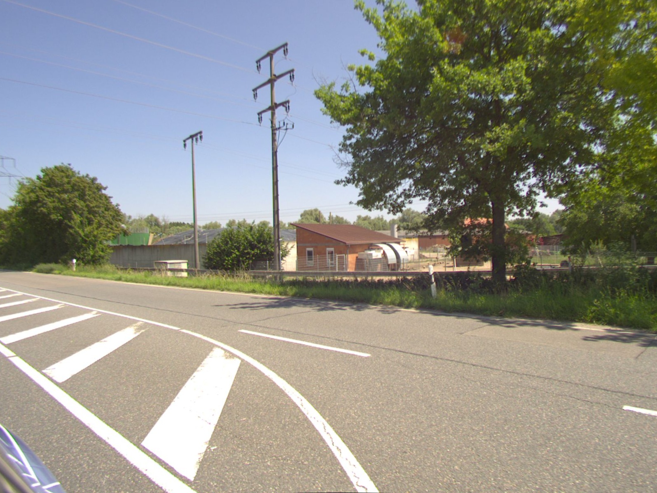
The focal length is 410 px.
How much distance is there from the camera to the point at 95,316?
10015 mm

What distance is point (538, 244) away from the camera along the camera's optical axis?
13398mm

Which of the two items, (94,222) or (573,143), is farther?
(94,222)

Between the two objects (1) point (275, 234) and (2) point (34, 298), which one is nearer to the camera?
(2) point (34, 298)

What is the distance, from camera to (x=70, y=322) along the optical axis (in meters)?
9.17

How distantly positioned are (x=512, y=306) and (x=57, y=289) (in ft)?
62.7

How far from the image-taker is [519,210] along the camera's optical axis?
17.3 meters

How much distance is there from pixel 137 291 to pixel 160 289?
3.05 feet

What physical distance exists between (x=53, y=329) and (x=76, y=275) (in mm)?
21861

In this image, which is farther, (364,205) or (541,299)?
(364,205)

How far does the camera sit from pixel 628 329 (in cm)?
692

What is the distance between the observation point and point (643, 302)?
786 centimetres

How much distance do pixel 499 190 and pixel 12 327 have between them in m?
13.7

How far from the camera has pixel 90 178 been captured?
3722cm

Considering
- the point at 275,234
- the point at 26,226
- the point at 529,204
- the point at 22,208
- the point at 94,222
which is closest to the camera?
the point at 529,204

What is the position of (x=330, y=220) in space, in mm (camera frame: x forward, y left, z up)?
(49232, -308, 2997)

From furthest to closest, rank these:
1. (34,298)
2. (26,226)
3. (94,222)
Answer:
(26,226), (94,222), (34,298)

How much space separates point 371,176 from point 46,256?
34894 mm

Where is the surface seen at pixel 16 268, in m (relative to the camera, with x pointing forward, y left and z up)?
(37.25, 27.55, -1.90)

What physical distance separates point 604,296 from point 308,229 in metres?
34.1

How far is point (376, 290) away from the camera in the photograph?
12488 mm

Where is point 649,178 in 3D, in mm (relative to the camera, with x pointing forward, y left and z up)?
(13177, -10637, 2172)

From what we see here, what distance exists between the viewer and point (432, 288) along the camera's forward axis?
35.4 feet
